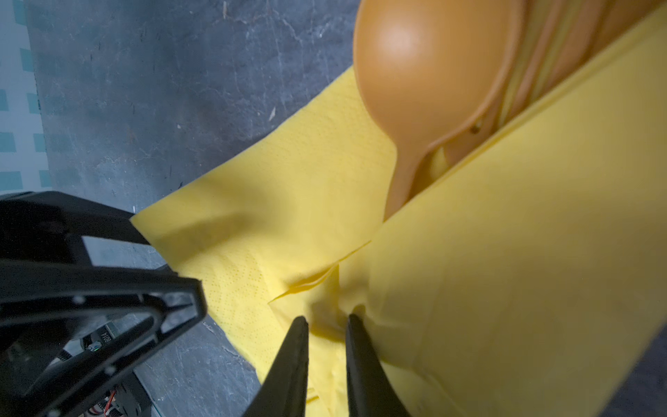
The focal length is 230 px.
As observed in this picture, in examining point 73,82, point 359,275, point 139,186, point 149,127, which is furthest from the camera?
point 73,82

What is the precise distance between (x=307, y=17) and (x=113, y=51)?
0.18 meters

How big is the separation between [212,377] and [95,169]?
0.23 metres

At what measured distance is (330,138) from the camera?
86 mm

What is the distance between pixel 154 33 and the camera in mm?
145

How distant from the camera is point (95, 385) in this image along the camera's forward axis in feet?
0.24

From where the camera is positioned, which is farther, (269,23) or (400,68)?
(269,23)

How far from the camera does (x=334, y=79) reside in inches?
3.35

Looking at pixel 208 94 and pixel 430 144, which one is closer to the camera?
pixel 430 144

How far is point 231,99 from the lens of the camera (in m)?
0.12

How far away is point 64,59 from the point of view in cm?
24.3

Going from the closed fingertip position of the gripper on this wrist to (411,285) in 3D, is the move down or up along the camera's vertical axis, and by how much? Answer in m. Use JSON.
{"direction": "up", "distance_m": 0.027}

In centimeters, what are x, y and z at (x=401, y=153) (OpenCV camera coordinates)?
(2.2, -1.3, 6.9)

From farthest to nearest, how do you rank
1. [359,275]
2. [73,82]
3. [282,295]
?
[73,82] > [282,295] > [359,275]

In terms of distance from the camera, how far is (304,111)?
0.09 m

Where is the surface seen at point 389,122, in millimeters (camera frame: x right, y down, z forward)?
(18, -21, 68)

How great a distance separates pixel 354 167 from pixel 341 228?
0.074 ft

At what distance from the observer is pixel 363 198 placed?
84 mm

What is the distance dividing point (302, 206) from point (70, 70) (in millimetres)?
314

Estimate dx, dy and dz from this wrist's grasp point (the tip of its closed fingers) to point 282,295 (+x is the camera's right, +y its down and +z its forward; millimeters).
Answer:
(-20, -9, 14)

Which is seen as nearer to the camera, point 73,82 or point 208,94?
point 208,94

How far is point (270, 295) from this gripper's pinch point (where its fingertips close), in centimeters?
3.5

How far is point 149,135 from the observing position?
16.7 centimetres

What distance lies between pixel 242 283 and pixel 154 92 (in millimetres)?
133

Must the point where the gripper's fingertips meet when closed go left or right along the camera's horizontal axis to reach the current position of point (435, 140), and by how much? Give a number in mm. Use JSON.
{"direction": "right", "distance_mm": 30}

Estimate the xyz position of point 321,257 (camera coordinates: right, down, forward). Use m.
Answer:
(-0.003, 0.022, 0.097)

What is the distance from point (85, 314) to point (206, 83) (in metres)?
0.11
